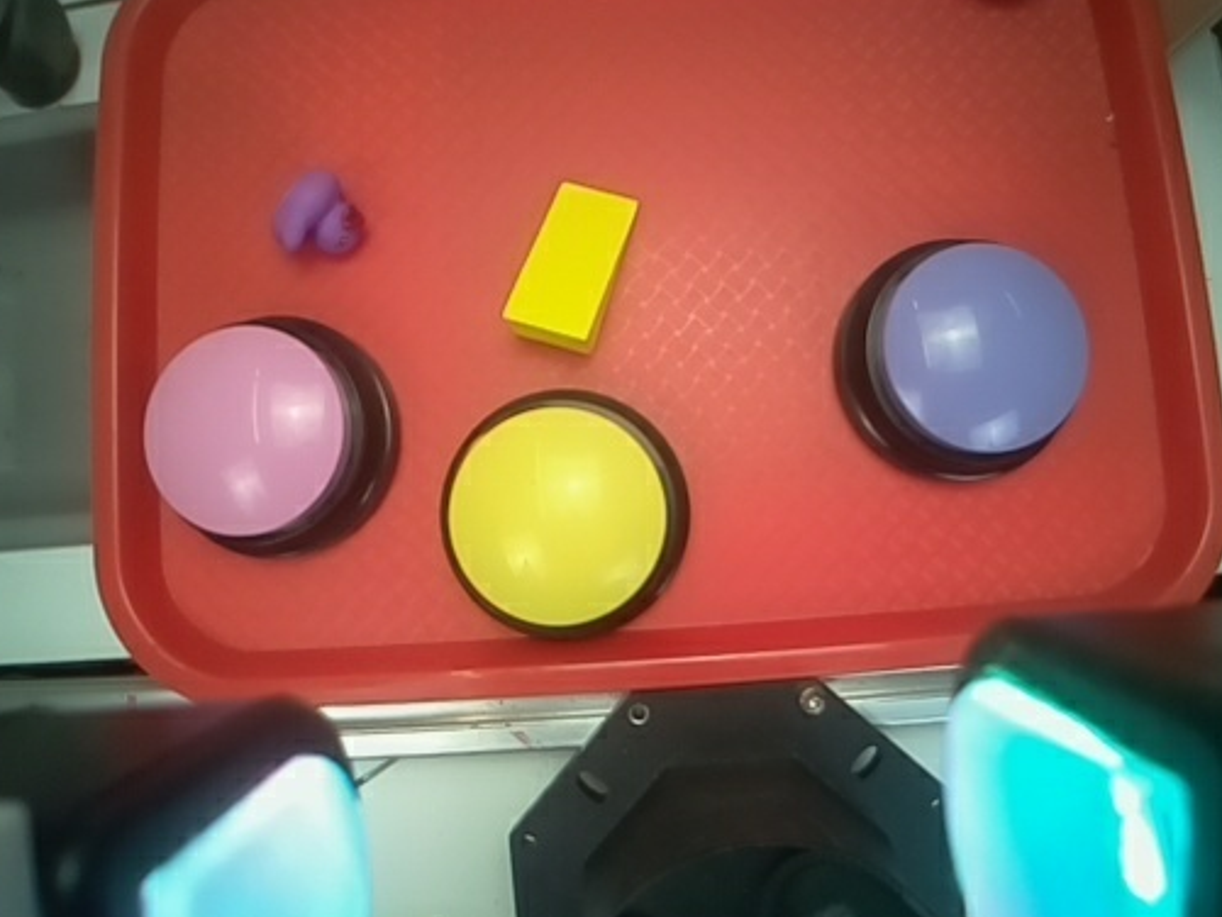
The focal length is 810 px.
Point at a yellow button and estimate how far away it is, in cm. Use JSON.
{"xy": [559, 513], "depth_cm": 25.9}
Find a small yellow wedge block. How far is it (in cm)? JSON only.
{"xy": [571, 264], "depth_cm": 28.8}
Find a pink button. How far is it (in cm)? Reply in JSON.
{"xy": [257, 430], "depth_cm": 27.1}
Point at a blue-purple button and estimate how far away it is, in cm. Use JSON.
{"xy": [971, 347], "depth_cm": 26.5}
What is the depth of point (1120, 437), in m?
0.31
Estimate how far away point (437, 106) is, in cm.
31.5
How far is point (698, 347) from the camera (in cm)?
30.3
